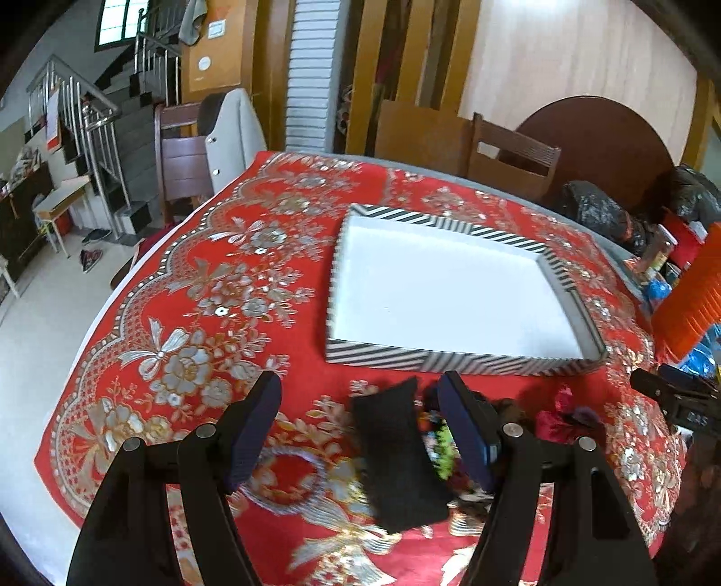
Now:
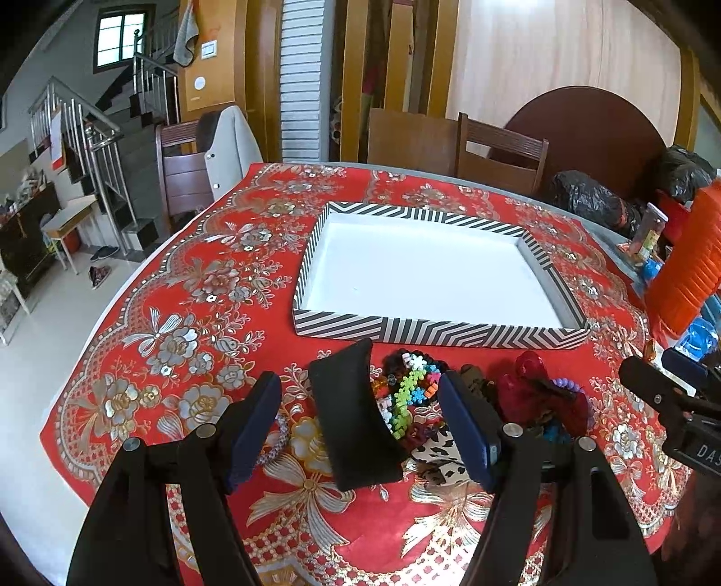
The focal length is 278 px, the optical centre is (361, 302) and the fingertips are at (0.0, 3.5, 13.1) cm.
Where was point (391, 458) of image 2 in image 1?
[432, 494]
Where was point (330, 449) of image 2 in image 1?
[371, 489]
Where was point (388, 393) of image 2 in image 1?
[429, 430]
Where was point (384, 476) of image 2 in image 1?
[427, 514]
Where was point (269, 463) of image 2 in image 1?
[309, 510]
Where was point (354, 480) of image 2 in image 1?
[394, 517]
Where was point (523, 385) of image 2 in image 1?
[556, 419]
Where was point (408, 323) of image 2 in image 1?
[452, 356]
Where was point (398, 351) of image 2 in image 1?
[437, 382]
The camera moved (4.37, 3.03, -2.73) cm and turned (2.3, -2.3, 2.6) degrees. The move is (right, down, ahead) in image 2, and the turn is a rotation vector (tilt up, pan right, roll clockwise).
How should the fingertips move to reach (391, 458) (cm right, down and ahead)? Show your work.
Same point in image 1: (432, 494)
Lens distortion: too large to triangulate
Depth ≈ 15.8 cm
Right of the camera ≈ 1.9 cm
Down from the camera ≈ 10.0 cm
Offset = (right, down, depth) − fingertips = (1.9, 10.0, 15.8) − (0.0, 3.5, 13.1) = (1.9, 6.5, 2.7) cm
Between the fingers? no
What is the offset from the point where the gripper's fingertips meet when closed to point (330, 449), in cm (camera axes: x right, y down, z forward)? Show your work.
Same point in image 1: (371, 489)
Lens distortion: too large to triangulate
Depth ≈ 16.4 cm
Right of the camera ≈ -2.0 cm
Down from the camera ≈ 9.7 cm
Offset = (right, down, depth) − fingertips = (-2.0, 9.7, 16.4) − (0.0, 3.5, 13.1) = (-2.0, 6.2, 3.3) cm
Between the fingers? no
